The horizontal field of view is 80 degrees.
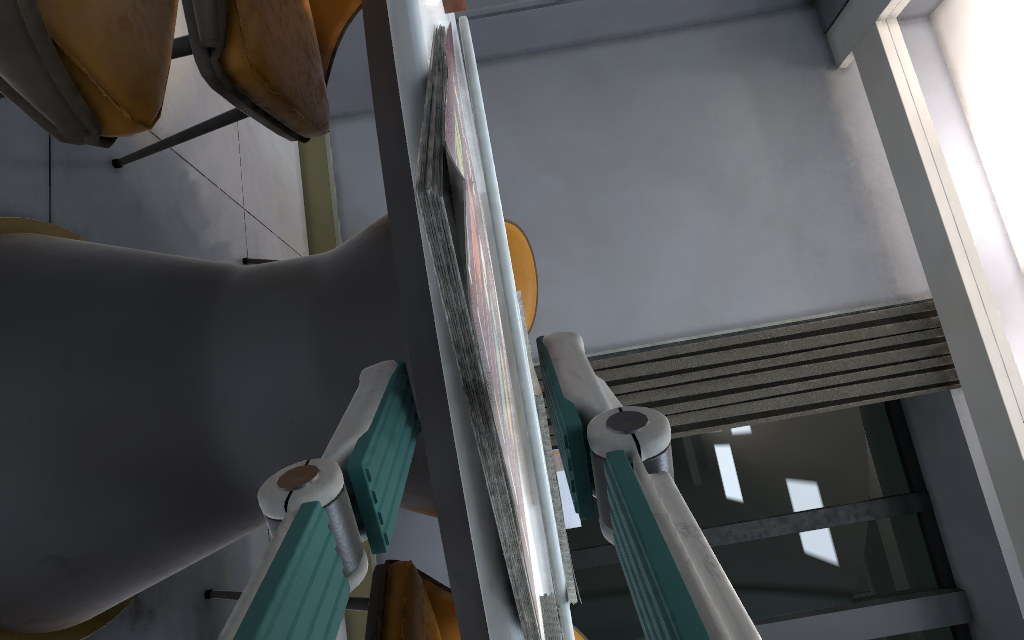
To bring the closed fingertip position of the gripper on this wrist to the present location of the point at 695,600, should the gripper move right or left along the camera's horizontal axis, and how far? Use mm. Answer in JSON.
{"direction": "right", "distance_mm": 34}

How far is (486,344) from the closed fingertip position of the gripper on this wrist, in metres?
0.032

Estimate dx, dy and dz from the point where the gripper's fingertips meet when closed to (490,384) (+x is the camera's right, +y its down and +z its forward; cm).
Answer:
(0.3, -0.6, 1.0)

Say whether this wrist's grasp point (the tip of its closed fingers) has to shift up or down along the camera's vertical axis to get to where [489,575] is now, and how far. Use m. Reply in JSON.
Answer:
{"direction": "down", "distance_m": 0.069}

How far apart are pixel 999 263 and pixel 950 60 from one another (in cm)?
86.2

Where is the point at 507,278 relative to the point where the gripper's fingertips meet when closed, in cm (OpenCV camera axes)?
(0.6, -6.0, 34.2)

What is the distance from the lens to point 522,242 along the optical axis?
187.4 centimetres

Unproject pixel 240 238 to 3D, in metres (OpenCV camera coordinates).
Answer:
(-0.811, -0.244, 1.824)

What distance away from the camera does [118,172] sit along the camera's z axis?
4.197ft

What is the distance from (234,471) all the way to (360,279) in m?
0.309

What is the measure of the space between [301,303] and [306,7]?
68.7 centimetres

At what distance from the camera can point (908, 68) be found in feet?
7.222

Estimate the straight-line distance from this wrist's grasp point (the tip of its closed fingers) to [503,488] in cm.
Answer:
3.1

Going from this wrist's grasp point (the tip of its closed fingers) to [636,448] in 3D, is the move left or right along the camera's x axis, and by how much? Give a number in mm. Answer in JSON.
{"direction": "right", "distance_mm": 34}

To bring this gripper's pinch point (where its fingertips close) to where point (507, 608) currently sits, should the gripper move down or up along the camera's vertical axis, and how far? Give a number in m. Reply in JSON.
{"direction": "down", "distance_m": 0.081}

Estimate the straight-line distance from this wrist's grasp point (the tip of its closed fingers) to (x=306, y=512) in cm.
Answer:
6.3

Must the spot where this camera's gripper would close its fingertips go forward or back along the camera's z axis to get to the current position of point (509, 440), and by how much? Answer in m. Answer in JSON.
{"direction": "forward", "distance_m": 0.074}

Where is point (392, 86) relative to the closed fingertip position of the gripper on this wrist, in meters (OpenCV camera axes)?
(-0.048, -0.139, 0.127)

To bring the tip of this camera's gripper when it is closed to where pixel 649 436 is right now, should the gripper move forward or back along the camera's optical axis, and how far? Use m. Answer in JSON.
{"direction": "back", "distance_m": 0.051}

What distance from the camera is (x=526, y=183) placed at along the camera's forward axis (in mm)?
2479
